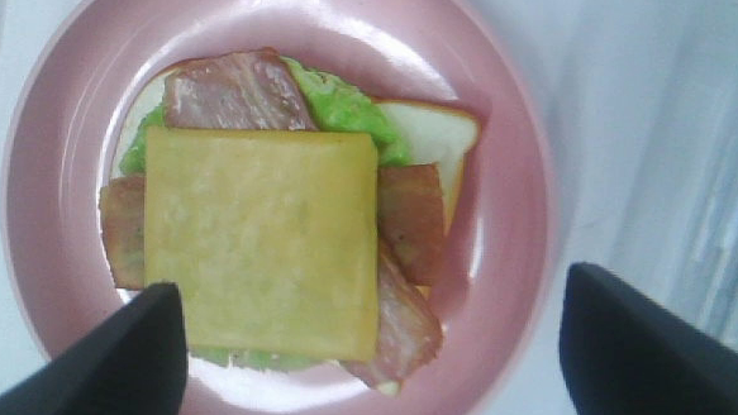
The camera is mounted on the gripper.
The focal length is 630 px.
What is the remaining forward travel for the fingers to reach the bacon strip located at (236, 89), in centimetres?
It's 11.5cm.
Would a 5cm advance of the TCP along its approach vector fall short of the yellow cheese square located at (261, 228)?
Yes.
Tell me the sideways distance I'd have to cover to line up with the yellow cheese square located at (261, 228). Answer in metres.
Around 0.033m to the left.
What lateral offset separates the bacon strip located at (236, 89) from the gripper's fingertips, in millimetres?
42mm to the left to line up with the bacon strip located at (236, 89).
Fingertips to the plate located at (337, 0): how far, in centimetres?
14.9cm in a straight line.
